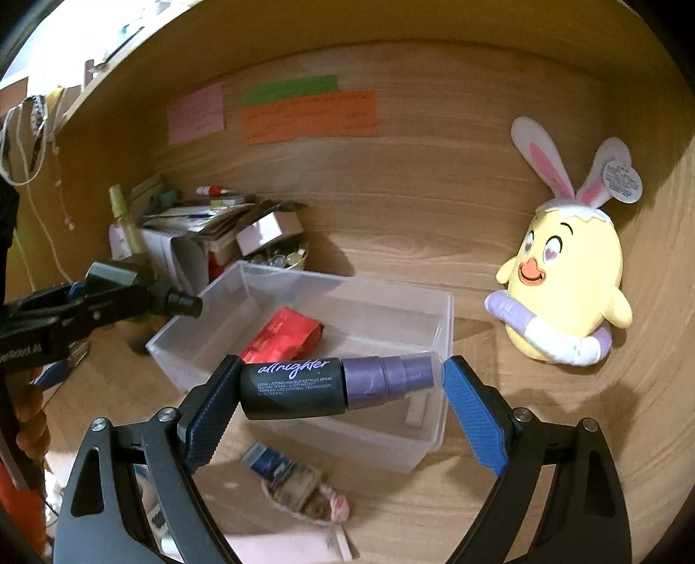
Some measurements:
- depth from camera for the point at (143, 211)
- 36.8 cm.
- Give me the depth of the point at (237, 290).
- 32.2 cm.
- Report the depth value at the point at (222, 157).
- 37.2 cm.
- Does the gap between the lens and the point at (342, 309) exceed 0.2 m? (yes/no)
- Yes.
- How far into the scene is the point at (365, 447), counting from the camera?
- 15.7 cm.
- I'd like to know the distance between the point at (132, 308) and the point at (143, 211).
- 36.9 cm.
